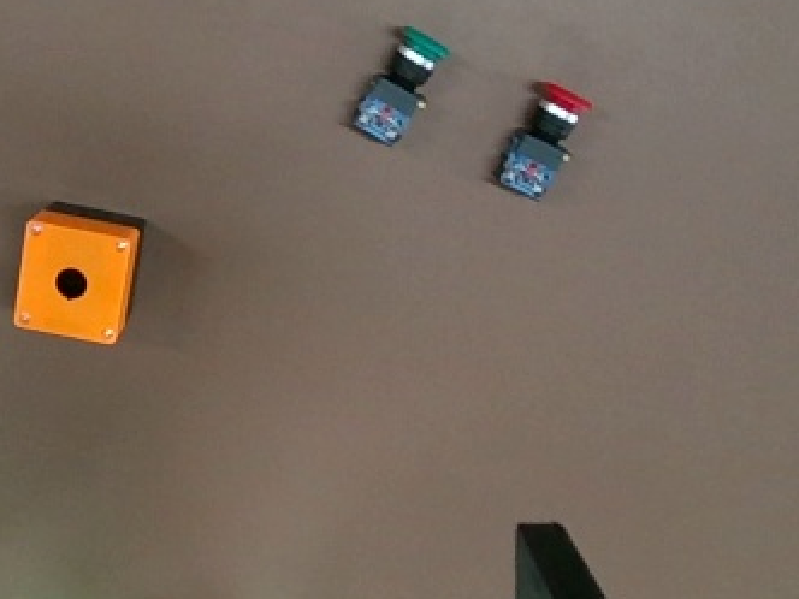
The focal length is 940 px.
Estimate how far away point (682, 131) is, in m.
0.672
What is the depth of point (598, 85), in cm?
66.6
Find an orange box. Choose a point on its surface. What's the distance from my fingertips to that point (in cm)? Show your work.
Where the fingertips would meet: pixel (242, 542), depth ~ 16.4 cm
Orange box: pixel (83, 248), depth ~ 63.7 cm
Ahead = object depth - fingertip depth = 63.7 - 16.4 = 47.3 cm
Right of the fingertips ~ -14.0 cm
Down from the fingertips ~ -2.9 cm
Distance = sqrt(ahead**2 + right**2 + down**2) = sqrt(47.3**2 + (-14.0)**2 + (-2.9)**2) = 49.4 cm
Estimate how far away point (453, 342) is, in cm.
71.0
